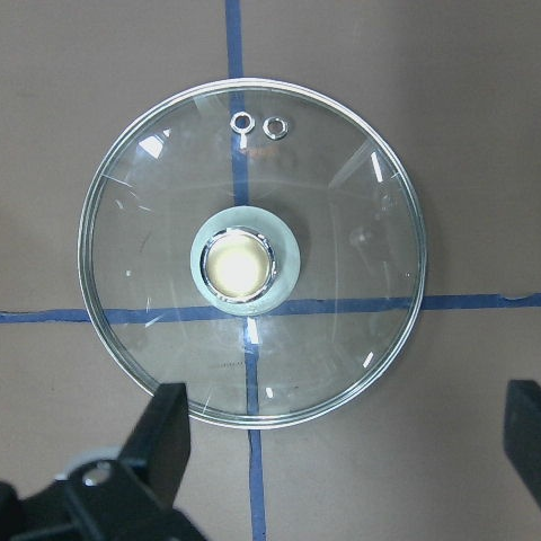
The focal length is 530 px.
1. Say the move that gets the fingers lined up with the lid @ 251,242. [centimetres]
4.7 centimetres to the left and 2.3 centimetres up
2. Question for the scene: gripper goes 9 centimetres ahead in its facing direction — is the lid @ 251,242 still beyond it?
yes
